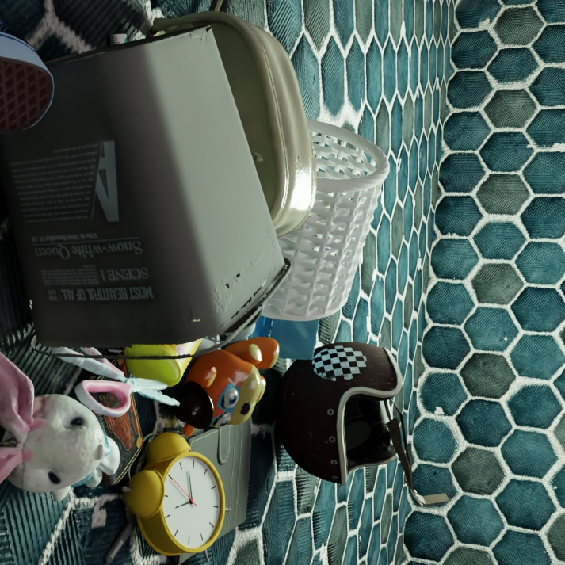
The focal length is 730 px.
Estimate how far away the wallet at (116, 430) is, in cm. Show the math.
Endpoints: (106, 393), (116, 483)
Physical size ≈ 9.2 cm
Size in the image = √((116 - 106)² + (483 - 393)²) = 91 px
Distance = focal length × physical size / size in the image = 730 × 9.2 / 91 = 73.8 cm
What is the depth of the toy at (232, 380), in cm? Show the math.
Endpoints: (174, 396), (278, 358)
Physical size ≈ 13.7 cm
Size in the image = √((278 - 174)² + (396 - 358)²) = 111 px
Distance = focal length × physical size / size in the image = 730 × 13.7 / 111 = 90.1 cm
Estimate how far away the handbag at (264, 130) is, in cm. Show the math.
Endpoints: (159, 18), (293, 230)
Physical size ≈ 25.2 cm
Size in the image = √((293 - 159)² + (230 - 18)²) = 251 px
Distance = focal length × physical size / size in the image = 730 × 25.2 / 251 = 73.3 cm
